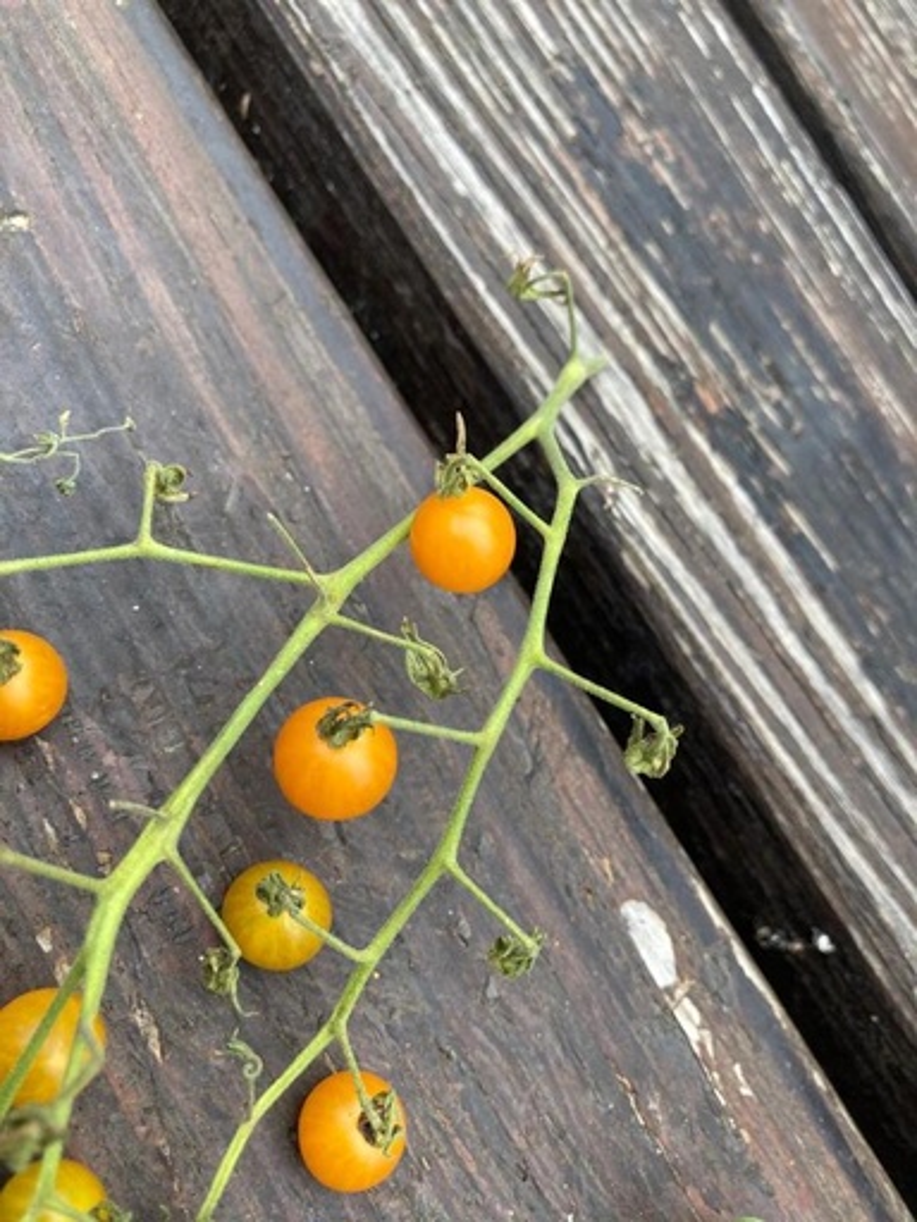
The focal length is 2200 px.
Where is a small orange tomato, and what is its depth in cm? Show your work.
Pixel: (349, 1132)
Opposite edges: (347, 1070), (349, 1192)
Size in the image = √((349 - 347)² + (1192 - 1070)²) = 122 px
Physical size ≈ 1.6 cm
Distance from the camera = focal length × physical size / size in the image = 2200 × 1.6 / 122 = 28.9 cm
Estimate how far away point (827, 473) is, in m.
0.326
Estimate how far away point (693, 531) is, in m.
0.325
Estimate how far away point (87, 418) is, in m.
0.307
